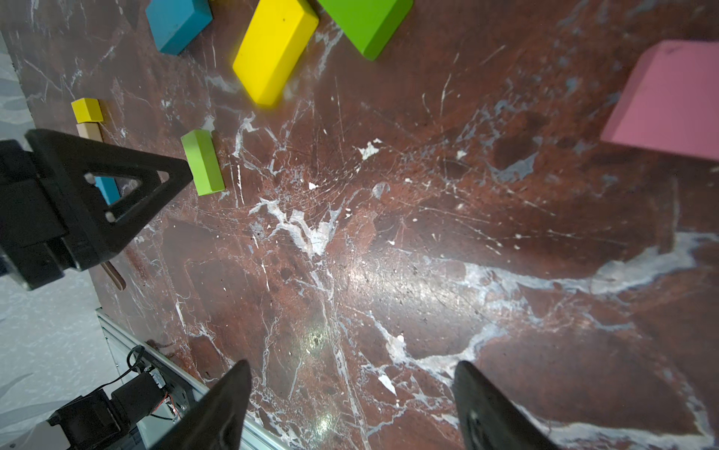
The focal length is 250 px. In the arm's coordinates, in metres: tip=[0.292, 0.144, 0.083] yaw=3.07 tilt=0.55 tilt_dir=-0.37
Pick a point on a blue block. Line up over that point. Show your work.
Blue block: at (178, 19)
Going straight down, the gripper lands at: (415, 277)
Offset right in the image ~ -0.184 m
Offset up in the image ~ 0.155 m
Image right, in the arm's axes = (cos(yaw), sin(yaw)) = (cos(3.07), sin(3.07)) = (-0.997, 0.072)
Image up, in the arm's axes = (-sin(yaw), cos(yaw)) = (-0.072, -0.997)
Move = offset right * image right + offset up * image up = -0.184 * (-0.997, 0.072) + 0.155 * (-0.072, -0.997) = (0.172, -0.168) m
New position = tip + move = (0.292, 0.144) + (0.172, -0.168) = (0.464, -0.024) m
Distance to move = sqrt(0.172**2 + (-0.168)**2) = 0.240 m
Lined up before moving (within 0.02 m)? 0.240 >= 0.02, so no
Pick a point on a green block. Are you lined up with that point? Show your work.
Green block: at (198, 146)
Going straight down, the gripper lands at: (415, 277)
Offset right in the image ~ -0.190 m
Offset up in the image ~ 0.072 m
Image right, in the arm's axes = (cos(yaw), sin(yaw)) = (cos(3.07), sin(3.07)) = (-0.997, 0.072)
Image up, in the arm's axes = (-sin(yaw), cos(yaw)) = (-0.072, -0.997)
Move = offset right * image right + offset up * image up = -0.190 * (-0.997, 0.072) + 0.072 * (-0.072, -0.997) = (0.184, -0.085) m
New position = tip + move = (0.292, 0.144) + (0.184, -0.085) = (0.476, 0.059) m
Distance to move = sqrt(0.184**2 + (-0.085)**2) = 0.203 m
Lined up (within 0.02 m)? 0.203 >= 0.02, so no
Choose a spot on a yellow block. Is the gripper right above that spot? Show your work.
Yellow block: at (283, 25)
Going straight down, the gripper lands at: (415, 277)
Offset right in the image ~ -0.082 m
Offset up in the image ~ 0.134 m
Image right, in the arm's axes = (cos(yaw), sin(yaw)) = (cos(3.07), sin(3.07)) = (-0.997, 0.072)
Image up, in the arm's axes = (-sin(yaw), cos(yaw)) = (-0.072, -0.997)
Move = offset right * image right + offset up * image up = -0.082 * (-0.997, 0.072) + 0.134 * (-0.072, -0.997) = (0.072, -0.140) m
New position = tip + move = (0.292, 0.144) + (0.072, -0.140) = (0.364, 0.004) m
Distance to move = sqrt(0.072**2 + (-0.140)**2) = 0.157 m
Lined up (within 0.02 m)? 0.157 >= 0.02, so no
